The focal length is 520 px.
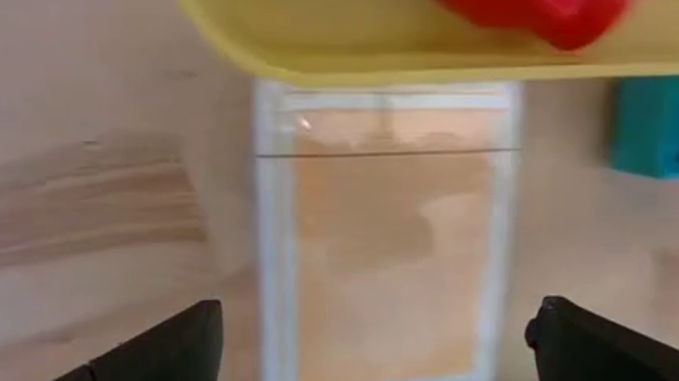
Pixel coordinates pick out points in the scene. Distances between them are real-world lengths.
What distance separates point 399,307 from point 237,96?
7.0 centimetres

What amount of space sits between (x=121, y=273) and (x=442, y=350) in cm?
9.0

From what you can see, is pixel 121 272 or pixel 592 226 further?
pixel 592 226

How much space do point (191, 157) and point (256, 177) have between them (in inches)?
0.68

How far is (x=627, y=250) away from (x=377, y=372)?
0.099 m

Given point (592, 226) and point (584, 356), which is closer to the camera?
point (584, 356)

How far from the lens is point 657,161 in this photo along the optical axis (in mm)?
147

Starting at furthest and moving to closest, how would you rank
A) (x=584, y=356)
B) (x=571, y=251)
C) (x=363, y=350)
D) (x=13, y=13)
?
(x=571, y=251) > (x=363, y=350) > (x=13, y=13) > (x=584, y=356)

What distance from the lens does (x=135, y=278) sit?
13.3cm

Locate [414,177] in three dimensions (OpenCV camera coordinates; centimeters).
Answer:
(1.9, -0.3, 13.5)

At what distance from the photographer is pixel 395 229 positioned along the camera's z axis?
0.136 meters

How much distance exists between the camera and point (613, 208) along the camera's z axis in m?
0.170

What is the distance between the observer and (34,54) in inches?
4.65

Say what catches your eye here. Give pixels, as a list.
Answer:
- small clear tray (384,240)

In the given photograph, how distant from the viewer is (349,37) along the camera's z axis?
13.5 centimetres

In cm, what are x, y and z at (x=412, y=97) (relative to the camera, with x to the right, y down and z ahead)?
(1.8, -2.3, 12.9)

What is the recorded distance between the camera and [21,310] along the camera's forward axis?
127mm

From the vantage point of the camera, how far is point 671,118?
0.144m
